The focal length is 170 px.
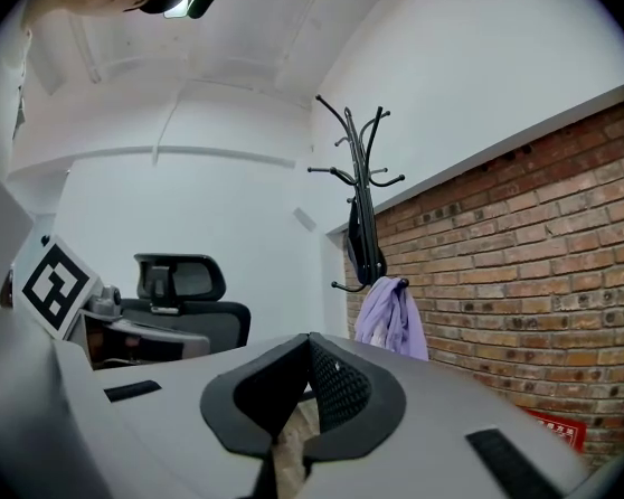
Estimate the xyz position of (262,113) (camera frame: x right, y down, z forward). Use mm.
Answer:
(-506, -1416, 1435)

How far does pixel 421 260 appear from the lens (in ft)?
2.432

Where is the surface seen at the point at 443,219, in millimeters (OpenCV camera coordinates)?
(582, -131, 638)

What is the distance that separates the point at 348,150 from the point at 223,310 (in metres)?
1.175

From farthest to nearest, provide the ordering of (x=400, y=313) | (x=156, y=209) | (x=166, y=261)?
(x=156, y=209) > (x=166, y=261) > (x=400, y=313)

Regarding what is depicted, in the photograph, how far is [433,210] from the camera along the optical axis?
0.682 meters

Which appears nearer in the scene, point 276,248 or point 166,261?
point 166,261

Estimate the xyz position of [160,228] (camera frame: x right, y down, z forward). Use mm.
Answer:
(-1097, -153, 966)

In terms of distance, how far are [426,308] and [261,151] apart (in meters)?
1.656

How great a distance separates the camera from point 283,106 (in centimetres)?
156.9

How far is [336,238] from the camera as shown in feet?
4.509

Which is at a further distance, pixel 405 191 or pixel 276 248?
pixel 276 248

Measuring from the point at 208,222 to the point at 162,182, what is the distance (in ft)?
1.743

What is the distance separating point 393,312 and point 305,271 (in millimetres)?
1039

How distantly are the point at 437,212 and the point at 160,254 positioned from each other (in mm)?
1071

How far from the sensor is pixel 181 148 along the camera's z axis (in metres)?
1.079

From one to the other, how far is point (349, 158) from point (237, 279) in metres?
1.148

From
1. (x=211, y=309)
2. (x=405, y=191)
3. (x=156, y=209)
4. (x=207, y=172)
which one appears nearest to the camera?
(x=211, y=309)

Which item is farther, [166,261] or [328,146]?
[328,146]

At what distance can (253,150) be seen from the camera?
4.340 ft

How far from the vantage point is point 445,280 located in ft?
2.029

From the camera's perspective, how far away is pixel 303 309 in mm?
1289

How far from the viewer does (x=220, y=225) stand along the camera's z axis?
116.1cm
